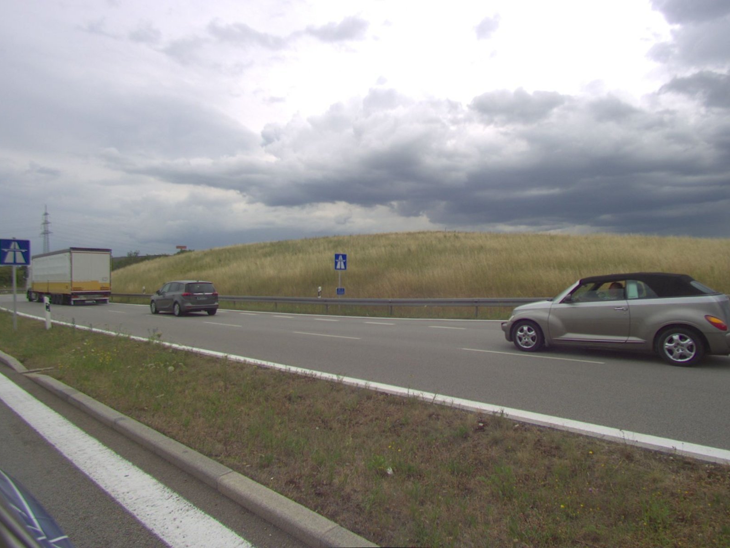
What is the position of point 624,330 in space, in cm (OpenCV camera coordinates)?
(447, 95, 767)

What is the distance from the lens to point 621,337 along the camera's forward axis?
302 inches

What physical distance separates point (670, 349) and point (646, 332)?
409 mm

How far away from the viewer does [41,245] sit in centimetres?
1554

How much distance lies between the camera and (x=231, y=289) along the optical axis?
1433 inches

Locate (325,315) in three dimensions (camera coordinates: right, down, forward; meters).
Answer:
(-1.89, 1.92, 21.77)

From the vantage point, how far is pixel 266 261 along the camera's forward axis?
49.2 metres

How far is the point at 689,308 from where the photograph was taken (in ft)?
22.9

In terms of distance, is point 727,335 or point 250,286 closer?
point 727,335

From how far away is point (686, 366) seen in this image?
23.2 feet

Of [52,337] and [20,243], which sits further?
[20,243]

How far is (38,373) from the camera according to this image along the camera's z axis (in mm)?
7938

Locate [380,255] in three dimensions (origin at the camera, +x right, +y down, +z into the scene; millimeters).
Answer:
(1404, -1541, 39598)

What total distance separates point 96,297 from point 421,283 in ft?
77.2

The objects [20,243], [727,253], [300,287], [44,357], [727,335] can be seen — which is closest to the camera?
[727,335]

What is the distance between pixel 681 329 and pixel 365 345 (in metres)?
6.16

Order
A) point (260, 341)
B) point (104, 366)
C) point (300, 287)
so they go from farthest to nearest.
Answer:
point (300, 287) → point (260, 341) → point (104, 366)

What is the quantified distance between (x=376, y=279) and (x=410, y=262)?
14.1 feet

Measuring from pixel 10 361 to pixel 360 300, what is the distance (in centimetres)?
1822

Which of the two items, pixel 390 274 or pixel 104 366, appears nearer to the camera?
pixel 104 366

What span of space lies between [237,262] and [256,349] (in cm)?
4417

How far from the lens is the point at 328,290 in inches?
1177

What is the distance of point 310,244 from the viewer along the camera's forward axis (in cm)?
5699
